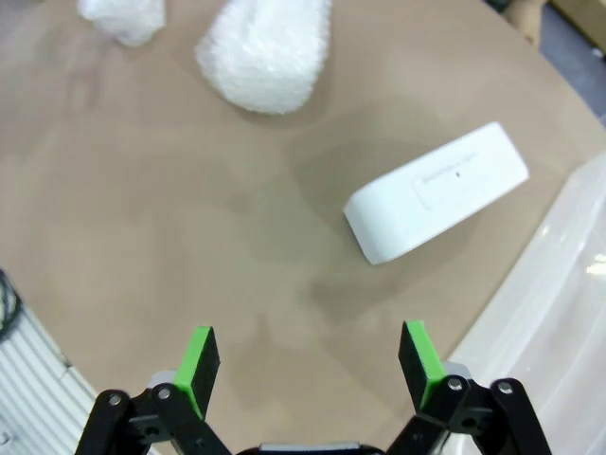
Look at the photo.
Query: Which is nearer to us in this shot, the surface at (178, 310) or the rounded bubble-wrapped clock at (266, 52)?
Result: The rounded bubble-wrapped clock at (266, 52).
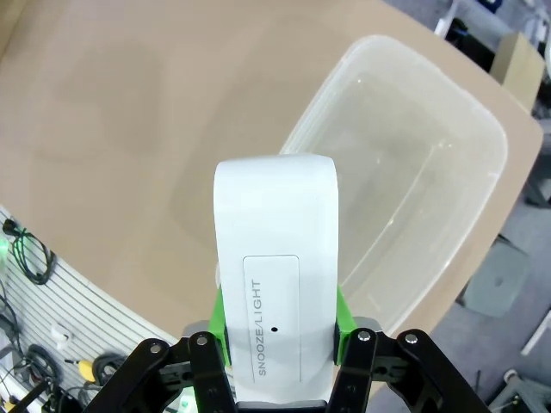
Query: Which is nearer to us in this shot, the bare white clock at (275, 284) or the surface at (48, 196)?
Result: The bare white clock at (275, 284).
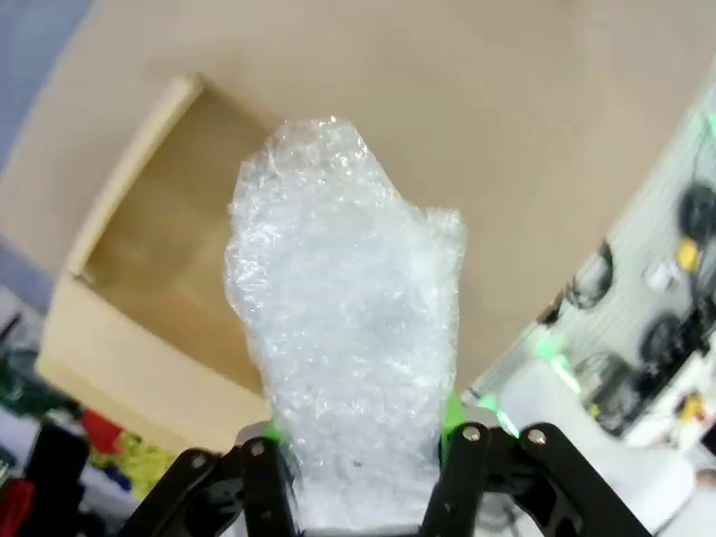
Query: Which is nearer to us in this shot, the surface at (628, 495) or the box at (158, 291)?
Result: The box at (158, 291).
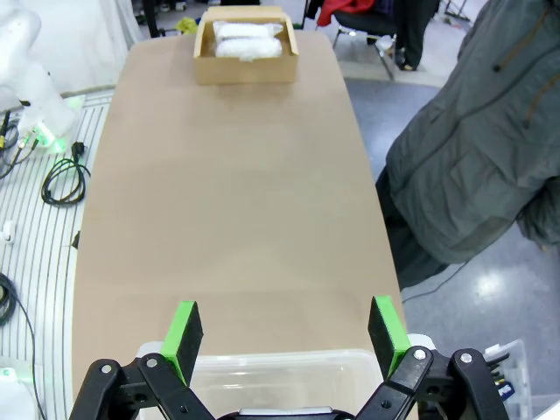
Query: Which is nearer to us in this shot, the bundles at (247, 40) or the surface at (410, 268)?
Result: The bundles at (247, 40).
